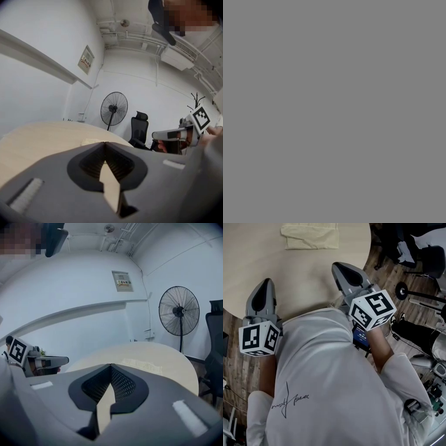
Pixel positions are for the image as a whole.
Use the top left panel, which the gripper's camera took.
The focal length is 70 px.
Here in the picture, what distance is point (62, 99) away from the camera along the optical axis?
1.008 metres

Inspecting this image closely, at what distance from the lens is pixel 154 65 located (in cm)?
160.9

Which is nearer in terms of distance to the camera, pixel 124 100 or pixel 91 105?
pixel 124 100

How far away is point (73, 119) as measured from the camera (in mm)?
1377

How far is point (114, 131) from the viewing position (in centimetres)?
179.5

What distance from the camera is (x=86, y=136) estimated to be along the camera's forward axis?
0.528 metres

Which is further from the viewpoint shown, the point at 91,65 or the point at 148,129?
the point at 148,129

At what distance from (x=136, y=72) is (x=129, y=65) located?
0.999 ft

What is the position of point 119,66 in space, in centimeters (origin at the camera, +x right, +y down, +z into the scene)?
(25.9, -138.1, 174.9)

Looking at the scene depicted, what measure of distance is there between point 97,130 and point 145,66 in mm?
2193

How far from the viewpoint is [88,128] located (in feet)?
2.424

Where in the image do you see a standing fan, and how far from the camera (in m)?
(113,108), 1.429 m

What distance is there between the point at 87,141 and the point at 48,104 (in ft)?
3.072

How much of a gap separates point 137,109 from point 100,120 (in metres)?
1.083

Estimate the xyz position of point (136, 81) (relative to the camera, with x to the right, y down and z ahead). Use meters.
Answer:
(0.720, -0.848, 1.711)

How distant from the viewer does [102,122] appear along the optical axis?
71.95 inches

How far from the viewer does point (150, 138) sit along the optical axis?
5.528 feet

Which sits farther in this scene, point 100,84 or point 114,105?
point 100,84
